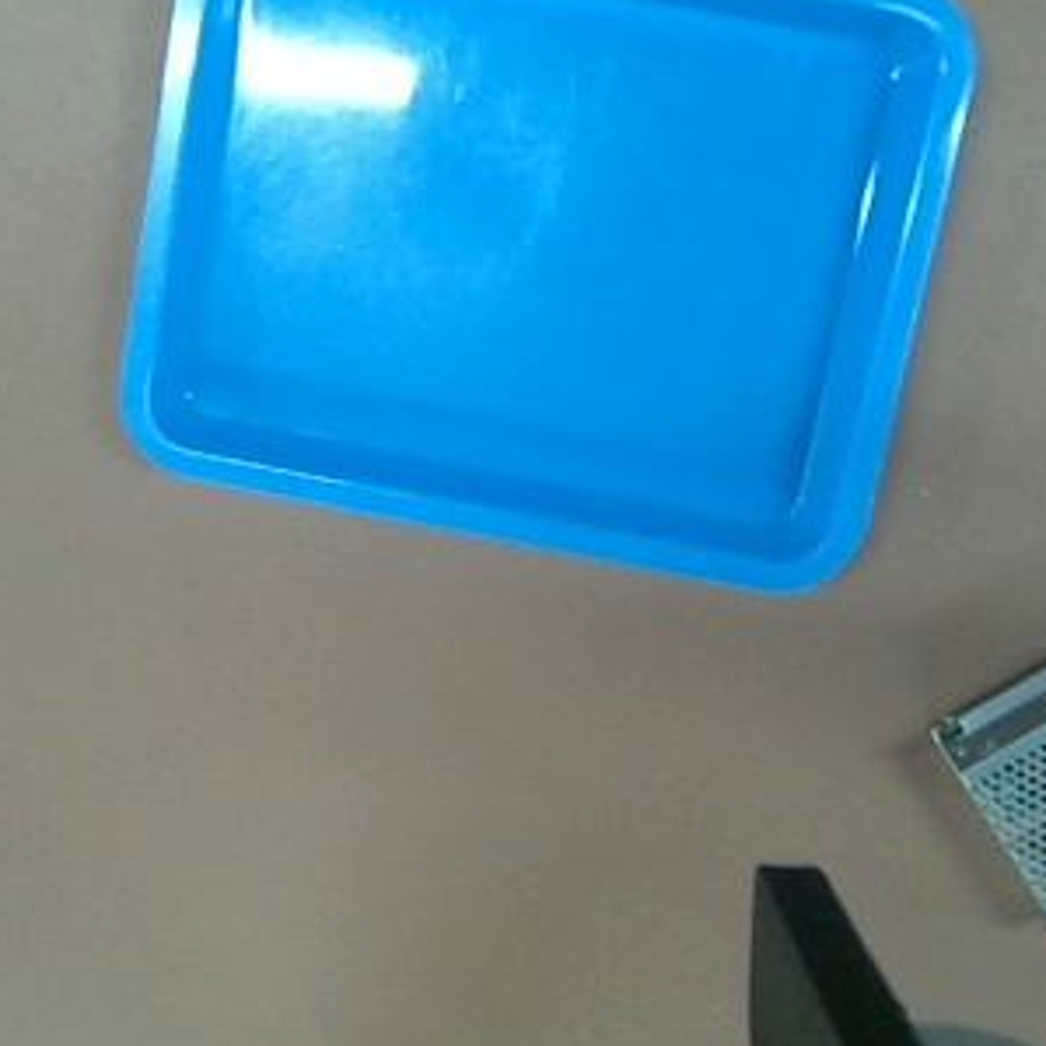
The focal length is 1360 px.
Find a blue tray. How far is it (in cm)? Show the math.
Location: (540, 236)
Endpoints: (156, 160), (917, 297)
Span in the image = sqrt((917 - 156)**2 + (297 - 160)**2) = 773 px
Physical span ~ 32.9 cm
Distance = focal length * physical span / span in the image = 1360 * 32.9 / 773 = 57.9 cm
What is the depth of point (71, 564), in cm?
64.6
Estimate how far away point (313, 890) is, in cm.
66.6
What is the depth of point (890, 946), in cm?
65.3
